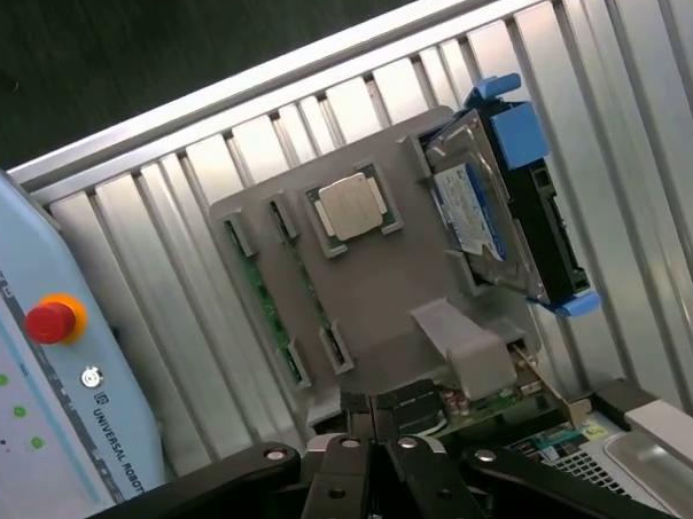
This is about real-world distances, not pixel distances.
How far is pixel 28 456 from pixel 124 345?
10.9 centimetres

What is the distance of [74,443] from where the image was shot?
0.348m

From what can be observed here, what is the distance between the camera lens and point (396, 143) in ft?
1.166

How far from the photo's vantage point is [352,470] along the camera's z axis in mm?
92

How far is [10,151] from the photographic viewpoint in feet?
3.869

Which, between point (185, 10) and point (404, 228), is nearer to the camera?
point (404, 228)

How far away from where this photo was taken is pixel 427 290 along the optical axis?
0.366 meters

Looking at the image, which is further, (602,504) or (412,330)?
(412,330)

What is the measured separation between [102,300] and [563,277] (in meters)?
0.341

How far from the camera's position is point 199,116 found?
14.27 inches

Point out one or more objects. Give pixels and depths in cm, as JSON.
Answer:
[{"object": "red stop button", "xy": [49, 321], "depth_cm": 31.2}]

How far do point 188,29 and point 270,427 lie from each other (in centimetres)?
112.9

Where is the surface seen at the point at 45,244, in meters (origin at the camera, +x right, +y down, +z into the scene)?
(-0.217, -0.011, 0.325)

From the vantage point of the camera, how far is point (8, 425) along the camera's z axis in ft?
1.135

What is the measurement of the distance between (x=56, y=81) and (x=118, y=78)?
16.0 centimetres

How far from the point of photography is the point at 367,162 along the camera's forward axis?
346 millimetres

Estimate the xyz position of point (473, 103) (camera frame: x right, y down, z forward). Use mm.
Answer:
(62, -76, 220)

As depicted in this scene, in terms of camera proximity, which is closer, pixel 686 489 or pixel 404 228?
pixel 686 489
